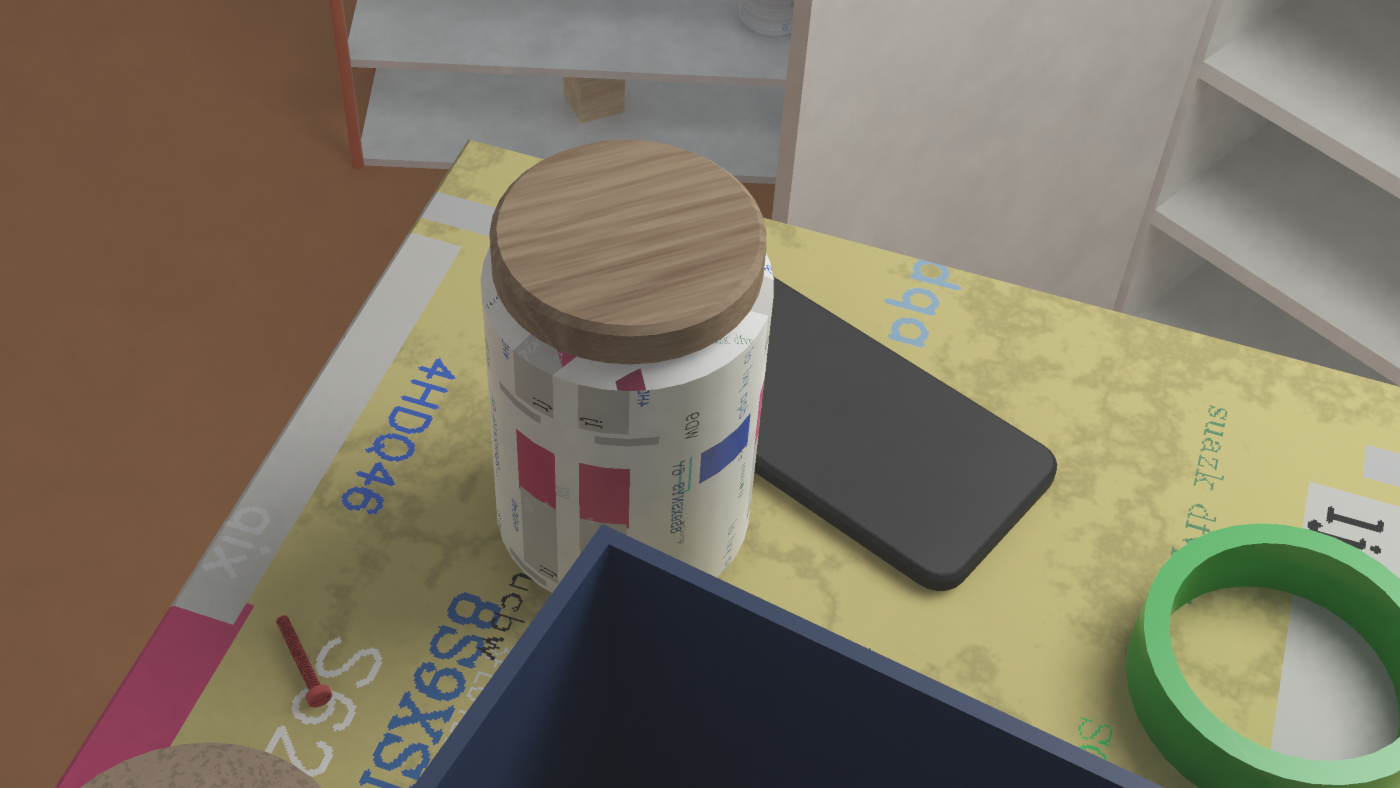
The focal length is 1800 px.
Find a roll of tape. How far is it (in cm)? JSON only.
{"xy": [1275, 568], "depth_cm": 57.1}
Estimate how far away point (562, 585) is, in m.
0.424
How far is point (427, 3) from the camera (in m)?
1.943
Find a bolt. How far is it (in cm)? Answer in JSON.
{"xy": [304, 666], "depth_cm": 53.9}
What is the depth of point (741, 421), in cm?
51.3
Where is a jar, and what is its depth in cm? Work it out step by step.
Location: (625, 354)
Endpoints: (487, 373), (766, 353)
Apparent size = √((766 − 487)² + (373 − 353)²) = 280 px
Actual size ≈ 7.8 cm
Distance = focal length × actual size / apparent size = 1800 × 7.8 / 280 = 50.1 cm
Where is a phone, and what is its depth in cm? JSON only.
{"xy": [889, 447], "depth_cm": 60.0}
